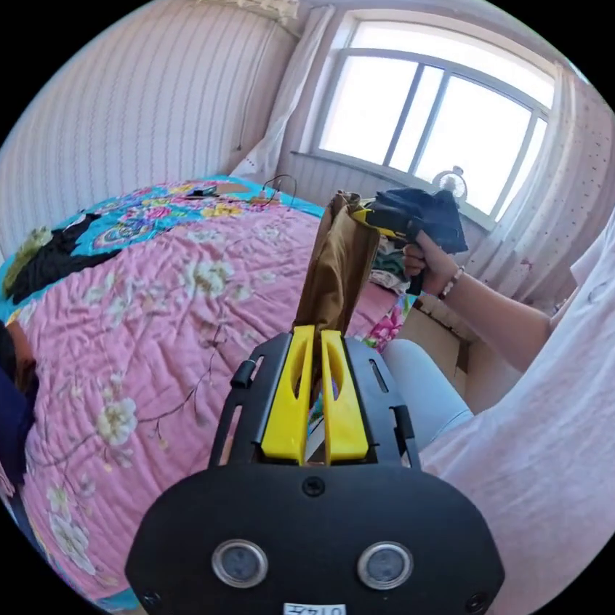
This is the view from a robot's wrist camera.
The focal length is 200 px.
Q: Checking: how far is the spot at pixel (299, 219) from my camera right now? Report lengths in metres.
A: roughly 1.117 meters
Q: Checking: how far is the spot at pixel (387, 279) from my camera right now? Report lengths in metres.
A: roughly 0.712 meters
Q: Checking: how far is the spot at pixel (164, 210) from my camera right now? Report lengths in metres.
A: roughly 0.978 meters
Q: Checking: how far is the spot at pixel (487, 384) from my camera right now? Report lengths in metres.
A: roughly 1.015 meters
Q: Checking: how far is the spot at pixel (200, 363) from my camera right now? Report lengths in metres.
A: roughly 0.387 meters
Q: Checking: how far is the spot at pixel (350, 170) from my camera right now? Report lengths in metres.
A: roughly 1.711 meters
